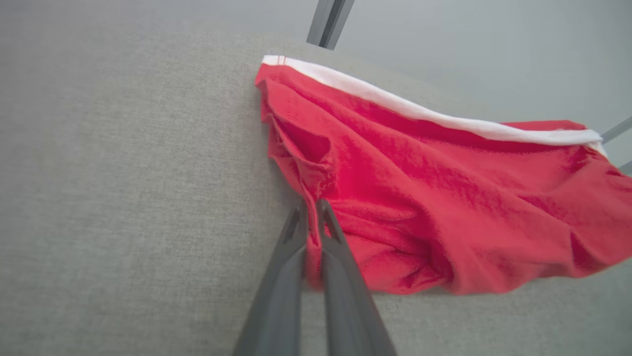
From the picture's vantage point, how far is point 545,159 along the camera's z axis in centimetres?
20.6

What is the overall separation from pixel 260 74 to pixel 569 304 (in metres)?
0.314

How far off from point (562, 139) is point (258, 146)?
26.1 centimetres

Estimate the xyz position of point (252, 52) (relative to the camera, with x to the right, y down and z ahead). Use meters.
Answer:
(-0.060, -0.128, 0.223)

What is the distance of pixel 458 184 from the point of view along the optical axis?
156mm

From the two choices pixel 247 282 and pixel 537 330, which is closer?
pixel 247 282

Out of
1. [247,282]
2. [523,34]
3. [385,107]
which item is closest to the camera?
[247,282]

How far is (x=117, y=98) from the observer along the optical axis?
14.0 centimetres

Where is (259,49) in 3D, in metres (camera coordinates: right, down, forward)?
(-0.056, -0.136, 0.232)

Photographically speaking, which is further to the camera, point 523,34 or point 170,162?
point 523,34

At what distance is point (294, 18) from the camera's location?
1.654 feet

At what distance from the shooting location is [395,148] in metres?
0.163

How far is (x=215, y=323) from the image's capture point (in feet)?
0.333

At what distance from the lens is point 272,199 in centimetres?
14.0

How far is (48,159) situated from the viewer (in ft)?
0.357

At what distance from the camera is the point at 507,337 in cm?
15.4

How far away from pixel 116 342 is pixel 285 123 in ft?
0.410

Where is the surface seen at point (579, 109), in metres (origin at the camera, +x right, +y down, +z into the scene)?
(0.797, -0.245, 0.693)

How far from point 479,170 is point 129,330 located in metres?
0.234

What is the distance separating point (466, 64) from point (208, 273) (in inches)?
29.26

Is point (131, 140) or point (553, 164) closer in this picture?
point (131, 140)

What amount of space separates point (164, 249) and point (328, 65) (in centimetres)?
24.0

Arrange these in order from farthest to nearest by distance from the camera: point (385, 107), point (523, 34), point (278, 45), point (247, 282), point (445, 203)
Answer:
point (523, 34) → point (278, 45) → point (385, 107) → point (445, 203) → point (247, 282)
